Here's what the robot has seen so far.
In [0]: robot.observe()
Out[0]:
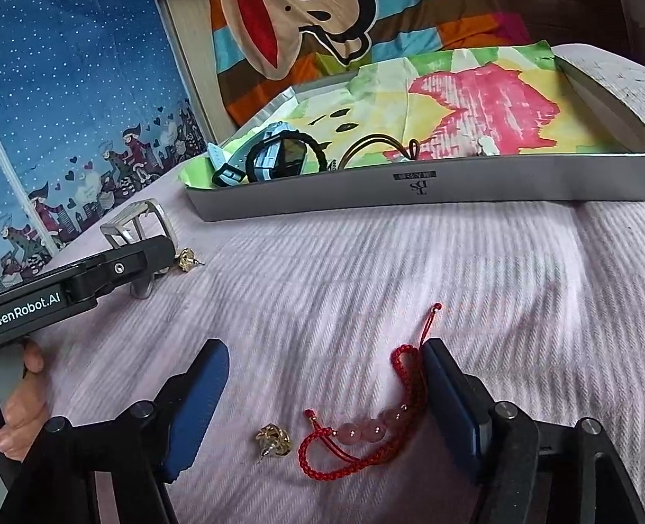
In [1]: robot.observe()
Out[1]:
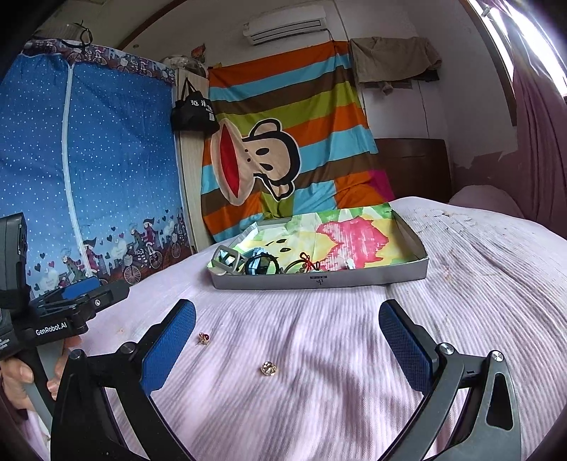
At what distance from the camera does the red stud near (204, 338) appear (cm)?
21.8 centimetres
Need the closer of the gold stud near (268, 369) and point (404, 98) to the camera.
the gold stud near (268, 369)
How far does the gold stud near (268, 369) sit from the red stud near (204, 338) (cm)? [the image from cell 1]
8.5 centimetres
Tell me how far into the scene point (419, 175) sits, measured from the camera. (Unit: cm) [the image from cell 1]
140.6 centimetres
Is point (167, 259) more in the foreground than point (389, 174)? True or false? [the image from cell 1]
true
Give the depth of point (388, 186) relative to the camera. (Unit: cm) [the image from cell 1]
141.7 centimetres
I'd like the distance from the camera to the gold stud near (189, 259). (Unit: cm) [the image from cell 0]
19.4 centimetres
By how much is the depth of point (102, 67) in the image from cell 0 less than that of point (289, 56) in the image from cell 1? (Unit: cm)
69.5 centimetres
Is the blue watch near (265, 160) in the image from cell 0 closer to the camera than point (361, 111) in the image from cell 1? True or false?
true
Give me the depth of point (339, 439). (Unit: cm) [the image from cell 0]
9.9 centimetres
